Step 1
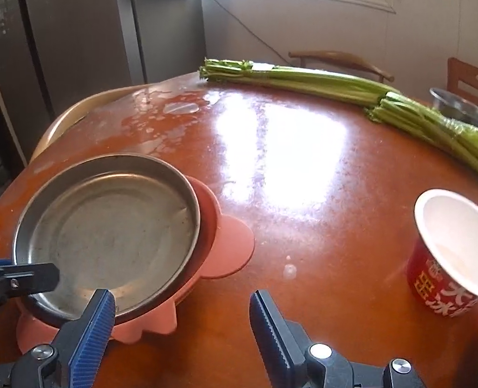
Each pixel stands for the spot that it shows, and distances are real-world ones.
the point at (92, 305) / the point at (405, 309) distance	20.7 centimetres.
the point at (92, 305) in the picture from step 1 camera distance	9.0 centimetres.
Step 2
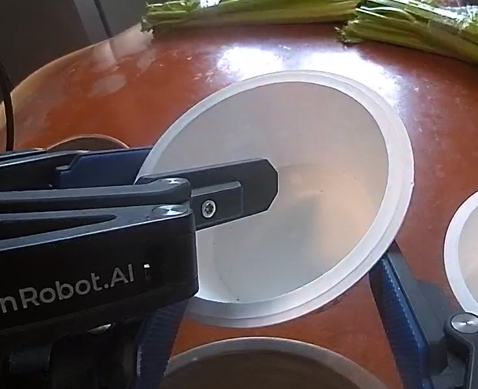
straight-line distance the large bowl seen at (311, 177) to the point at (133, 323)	10.4 centimetres.
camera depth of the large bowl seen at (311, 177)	16.7 centimetres.
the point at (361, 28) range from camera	44.8 centimetres.
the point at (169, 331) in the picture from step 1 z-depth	12.5 centimetres.
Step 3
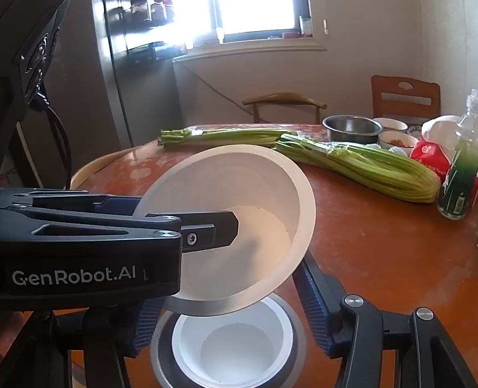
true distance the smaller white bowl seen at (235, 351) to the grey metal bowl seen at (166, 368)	7.6 centimetres.
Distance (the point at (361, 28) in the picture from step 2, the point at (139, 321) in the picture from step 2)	46.2 centimetres.
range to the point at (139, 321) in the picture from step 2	8.7 centimetres.
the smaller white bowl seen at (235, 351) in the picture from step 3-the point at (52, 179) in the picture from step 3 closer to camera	The smaller white bowl seen at (235, 351) in the picture from step 3.
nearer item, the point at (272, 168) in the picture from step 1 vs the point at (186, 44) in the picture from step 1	The point at (272, 168) in the picture from step 1.
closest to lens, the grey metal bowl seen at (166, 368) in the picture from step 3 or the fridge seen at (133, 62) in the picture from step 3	The grey metal bowl.
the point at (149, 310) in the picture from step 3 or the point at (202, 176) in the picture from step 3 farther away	The point at (202, 176) in the picture from step 3.
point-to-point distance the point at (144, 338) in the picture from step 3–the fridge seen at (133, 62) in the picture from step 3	121.0 centimetres.
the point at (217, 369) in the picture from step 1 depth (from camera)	14.5 centimetres.
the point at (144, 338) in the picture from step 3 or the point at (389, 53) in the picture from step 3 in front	The point at (144, 338) in the picture from step 3.
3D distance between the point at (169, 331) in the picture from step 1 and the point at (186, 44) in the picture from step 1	125.3 centimetres.
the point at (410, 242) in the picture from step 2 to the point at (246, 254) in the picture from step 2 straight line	13.8 centimetres.
